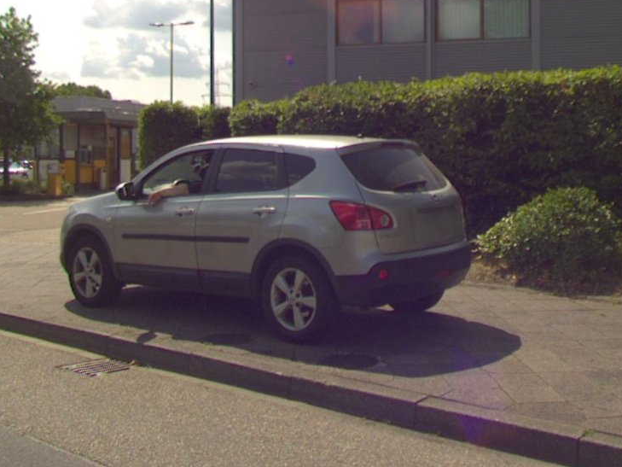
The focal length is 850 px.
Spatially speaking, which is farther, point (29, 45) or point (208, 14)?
point (29, 45)

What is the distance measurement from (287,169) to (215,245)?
1.30 metres

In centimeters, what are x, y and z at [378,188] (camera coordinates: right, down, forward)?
(51, -33, 636)

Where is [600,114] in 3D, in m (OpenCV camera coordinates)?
(3.52, -1.40, 10.24)

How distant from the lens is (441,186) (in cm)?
690

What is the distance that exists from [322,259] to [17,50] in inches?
1135

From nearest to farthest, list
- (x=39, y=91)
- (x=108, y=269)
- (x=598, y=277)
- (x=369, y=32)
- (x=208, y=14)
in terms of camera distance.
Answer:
(x=108, y=269), (x=598, y=277), (x=208, y=14), (x=369, y=32), (x=39, y=91)

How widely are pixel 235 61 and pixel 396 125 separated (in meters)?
12.1

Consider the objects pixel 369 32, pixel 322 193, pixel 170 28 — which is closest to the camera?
pixel 322 193

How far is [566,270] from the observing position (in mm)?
8815

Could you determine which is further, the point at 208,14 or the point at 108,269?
the point at 208,14

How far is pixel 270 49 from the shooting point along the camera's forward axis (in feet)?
77.6

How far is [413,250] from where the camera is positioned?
21.2 ft

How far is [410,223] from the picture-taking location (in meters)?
6.43

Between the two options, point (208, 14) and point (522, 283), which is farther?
point (208, 14)

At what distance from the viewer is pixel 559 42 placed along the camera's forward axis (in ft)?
70.2

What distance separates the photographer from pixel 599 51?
69.3 feet

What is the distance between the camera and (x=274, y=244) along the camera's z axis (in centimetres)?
664

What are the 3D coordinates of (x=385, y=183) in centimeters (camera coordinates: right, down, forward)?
(56, -37, 641)

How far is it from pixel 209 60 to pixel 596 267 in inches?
638

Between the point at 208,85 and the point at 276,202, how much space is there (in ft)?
56.6

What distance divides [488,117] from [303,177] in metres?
3.87

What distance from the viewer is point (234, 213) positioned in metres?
6.87
